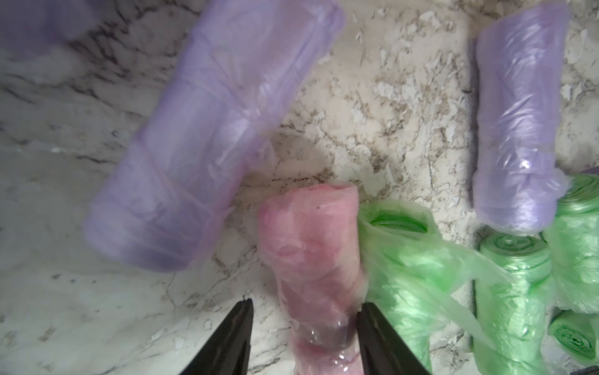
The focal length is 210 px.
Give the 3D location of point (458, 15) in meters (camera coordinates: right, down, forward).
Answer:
(0.085, -0.090, 0.114)

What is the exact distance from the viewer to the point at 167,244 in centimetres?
6.2

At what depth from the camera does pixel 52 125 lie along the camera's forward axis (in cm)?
7.2

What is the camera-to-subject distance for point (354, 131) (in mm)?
108

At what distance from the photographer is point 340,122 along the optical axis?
0.343ft

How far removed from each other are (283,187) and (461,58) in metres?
0.124

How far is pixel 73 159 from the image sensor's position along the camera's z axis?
0.075 meters

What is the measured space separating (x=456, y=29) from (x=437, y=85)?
0.029 metres

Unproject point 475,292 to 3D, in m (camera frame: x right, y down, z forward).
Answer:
(0.128, 0.069, 0.154)

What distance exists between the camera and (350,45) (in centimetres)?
9.9

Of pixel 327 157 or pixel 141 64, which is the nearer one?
pixel 141 64

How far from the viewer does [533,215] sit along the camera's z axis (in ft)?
0.368

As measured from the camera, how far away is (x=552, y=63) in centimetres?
10.1

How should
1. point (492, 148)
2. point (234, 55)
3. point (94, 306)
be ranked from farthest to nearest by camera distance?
1. point (492, 148)
2. point (94, 306)
3. point (234, 55)

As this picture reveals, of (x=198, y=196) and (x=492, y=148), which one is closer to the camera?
(x=198, y=196)

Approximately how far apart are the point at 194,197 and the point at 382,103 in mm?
98

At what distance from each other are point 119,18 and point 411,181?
5.79 inches
